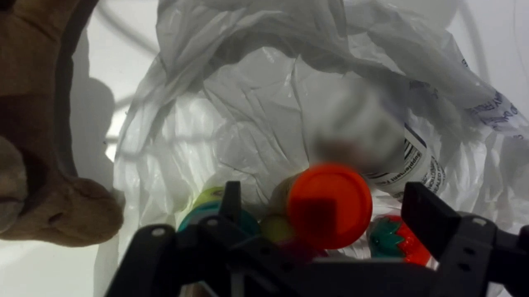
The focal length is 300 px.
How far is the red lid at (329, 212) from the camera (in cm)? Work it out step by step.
True size ≈ 5.0 cm
Opposite edges: (329, 163), (329, 248)
Apparent size = 248 - 163 = 85 px
Depth = focal length × true size / apparent size = 300 × 5.0 / 85 = 17.6 cm
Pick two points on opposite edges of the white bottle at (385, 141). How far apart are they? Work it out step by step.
True size ≈ 9.3 cm
Opposite edges: (325, 108), (444, 173)
Apparent size = √((444 - 325)² + (173 - 108)²) = 136 px
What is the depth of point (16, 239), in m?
0.159
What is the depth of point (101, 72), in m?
0.195
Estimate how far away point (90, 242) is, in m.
0.180
